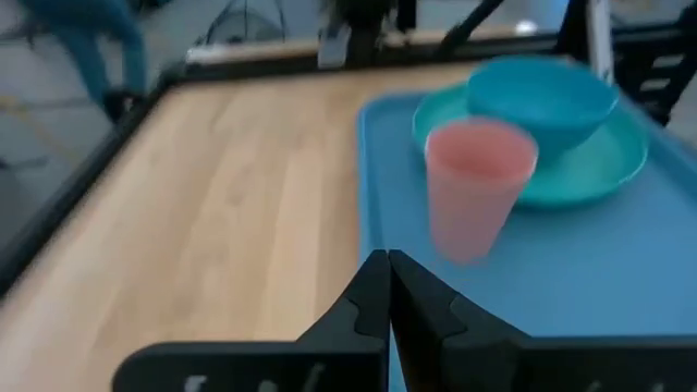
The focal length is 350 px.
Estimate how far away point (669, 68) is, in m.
0.670
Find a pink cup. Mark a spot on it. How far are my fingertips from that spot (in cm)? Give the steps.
Where the fingertips would meet: at (384, 261), depth ≈ 11.0 cm
Pink cup: at (480, 151), depth ≈ 29.5 cm
Forward = object depth - fingertip depth = 29.5 - 11.0 = 18.5 cm
Right of the fingertips ≈ 9.8 cm
Down from the fingertips ≈ -5.9 cm
Distance = sqrt(forward^2 + right^2 + down^2) = sqrt(18.5^2 + 9.8^2 + (-5.9)^2) = 21.8 cm
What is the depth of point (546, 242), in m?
0.340
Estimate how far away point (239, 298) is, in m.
0.323
